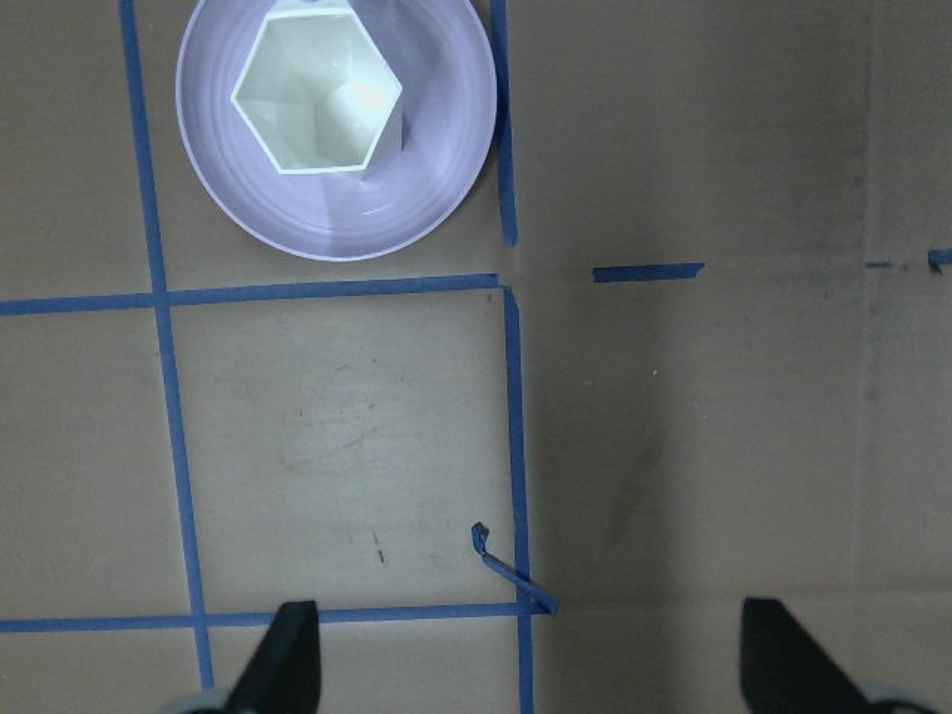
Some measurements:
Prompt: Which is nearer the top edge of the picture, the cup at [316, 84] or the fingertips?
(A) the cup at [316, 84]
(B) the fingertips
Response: (A)

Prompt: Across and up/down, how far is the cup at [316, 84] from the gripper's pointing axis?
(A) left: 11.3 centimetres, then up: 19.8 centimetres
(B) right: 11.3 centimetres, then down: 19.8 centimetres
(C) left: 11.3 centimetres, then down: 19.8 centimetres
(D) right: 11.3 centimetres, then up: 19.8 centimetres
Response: (A)

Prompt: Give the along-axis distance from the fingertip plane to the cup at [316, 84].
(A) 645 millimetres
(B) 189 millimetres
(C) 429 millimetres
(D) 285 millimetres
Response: (D)

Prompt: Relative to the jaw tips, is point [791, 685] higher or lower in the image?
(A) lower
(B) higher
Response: (A)

